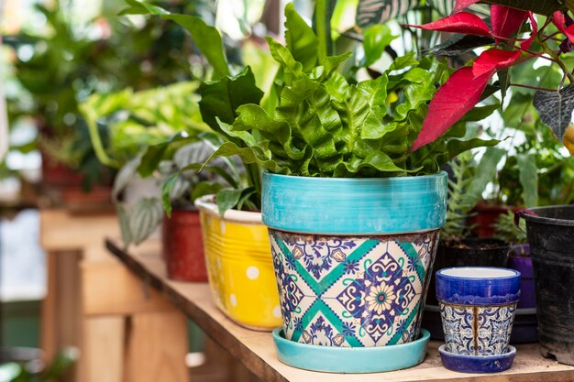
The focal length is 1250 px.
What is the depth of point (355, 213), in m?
1.06
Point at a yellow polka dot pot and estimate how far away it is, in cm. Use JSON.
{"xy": [240, 266], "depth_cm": 125.0}
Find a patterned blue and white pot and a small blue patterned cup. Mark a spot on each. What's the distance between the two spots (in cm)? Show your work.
Patterned blue and white pot: pixel (352, 256), depth ~ 106.5 cm
Small blue patterned cup: pixel (478, 308), depth ~ 106.4 cm
Gap across the image ~ 11.5 cm
Depth gap = 106.5 - 106.4 = 0.1 cm
Total distance = sqrt(gap across the image**2 + depth gap**2) = sqrt(11.5**2 + 0.1**2) = 11.5 cm
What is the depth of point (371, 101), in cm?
109.9
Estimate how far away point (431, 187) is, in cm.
109.1
